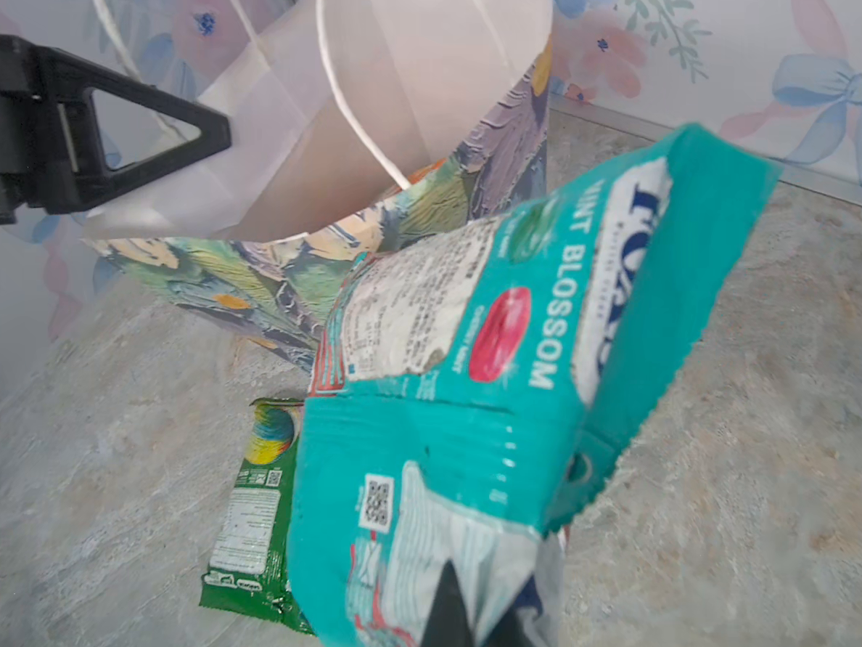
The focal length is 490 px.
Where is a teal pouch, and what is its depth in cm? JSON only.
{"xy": [509, 340], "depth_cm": 8.6}
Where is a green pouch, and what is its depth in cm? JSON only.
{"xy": [248, 579], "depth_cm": 38.2}
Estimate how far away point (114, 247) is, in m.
0.235
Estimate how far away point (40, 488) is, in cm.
47.6
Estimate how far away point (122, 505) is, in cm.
45.4
